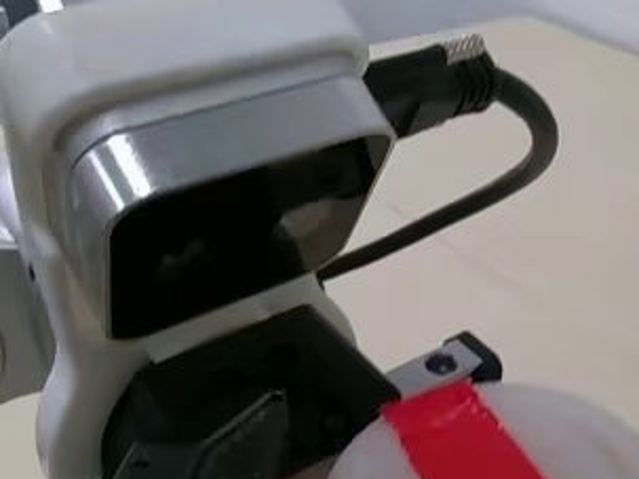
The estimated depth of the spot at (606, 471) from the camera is 93 mm.
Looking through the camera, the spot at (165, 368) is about 150 mm away.
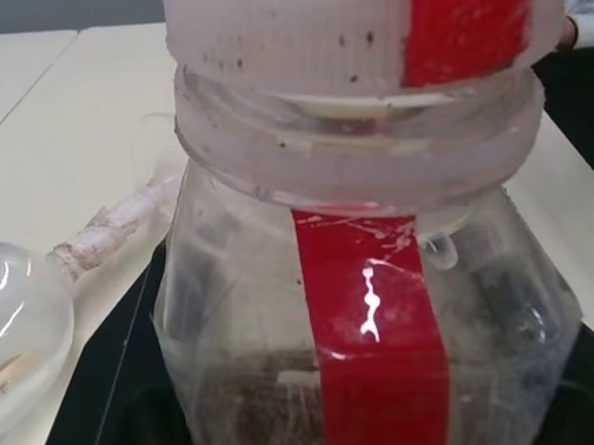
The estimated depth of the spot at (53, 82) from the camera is 436 mm.
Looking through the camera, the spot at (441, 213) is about 62 mm away.
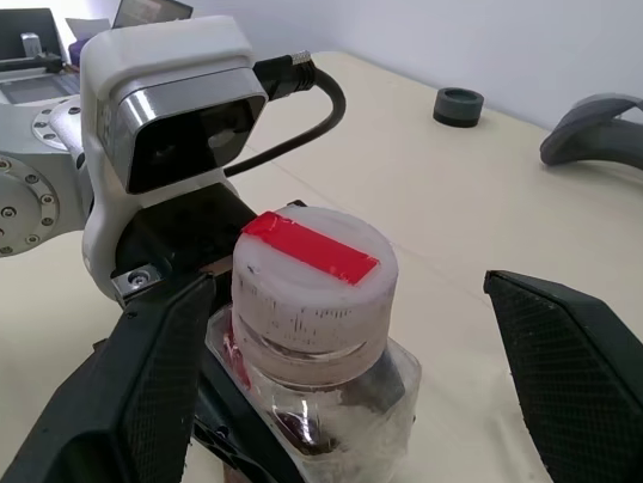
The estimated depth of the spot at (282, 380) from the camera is 111 mm.
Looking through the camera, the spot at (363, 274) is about 102 mm away.
